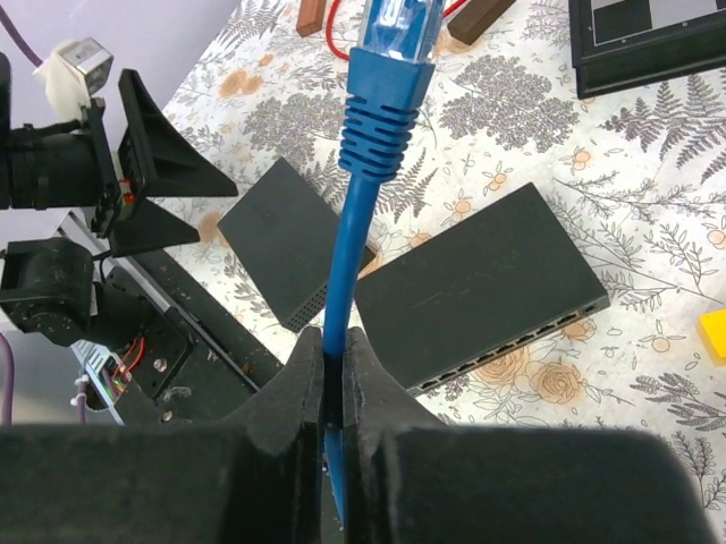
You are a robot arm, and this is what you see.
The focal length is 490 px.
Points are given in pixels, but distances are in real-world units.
For the log: distance between point (722, 266) and point (263, 172)? roughly 41.8 cm
Note to self: check how much farther point (190, 366) is from the camera than point (152, 151). roughly 12.3 cm
Is the camera more than 50 cm away from point (722, 266)? no
Where along the depth axis is point (65, 177), counting from the camera? roughly 34.4 cm
camera distance: point (89, 299) less than point (263, 172)? yes
